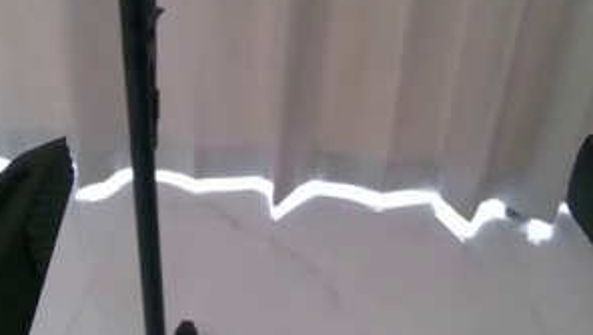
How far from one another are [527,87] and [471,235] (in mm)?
320

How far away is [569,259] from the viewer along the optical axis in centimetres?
133.3

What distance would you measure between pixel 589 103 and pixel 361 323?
0.61m

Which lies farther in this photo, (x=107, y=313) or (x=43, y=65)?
(x=43, y=65)

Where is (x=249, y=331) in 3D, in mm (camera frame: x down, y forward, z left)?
(277, 1098, 79)

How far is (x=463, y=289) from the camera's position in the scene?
122.6 centimetres

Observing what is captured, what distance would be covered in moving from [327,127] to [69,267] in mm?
587

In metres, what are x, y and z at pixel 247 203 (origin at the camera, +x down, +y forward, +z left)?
(0.077, 1.393, 0.104)

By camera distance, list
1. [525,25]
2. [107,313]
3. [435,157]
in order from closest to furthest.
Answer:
[107,313], [525,25], [435,157]

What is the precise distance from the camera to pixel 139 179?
0.60 m

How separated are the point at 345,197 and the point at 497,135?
0.34 metres

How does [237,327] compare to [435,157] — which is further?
[435,157]

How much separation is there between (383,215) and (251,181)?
11.47 inches

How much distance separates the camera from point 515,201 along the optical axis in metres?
1.42

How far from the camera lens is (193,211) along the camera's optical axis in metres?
1.36

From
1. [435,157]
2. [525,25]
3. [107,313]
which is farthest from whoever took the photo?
[435,157]

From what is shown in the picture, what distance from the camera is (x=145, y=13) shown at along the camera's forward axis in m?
0.54

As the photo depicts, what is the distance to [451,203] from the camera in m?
1.42

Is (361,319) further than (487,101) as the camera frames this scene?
No

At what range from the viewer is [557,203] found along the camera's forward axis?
4.427 feet

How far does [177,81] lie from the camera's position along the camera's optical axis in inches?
52.59

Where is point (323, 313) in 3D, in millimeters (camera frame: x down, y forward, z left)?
(256, 1144, -47)

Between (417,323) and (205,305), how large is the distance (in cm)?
37.0
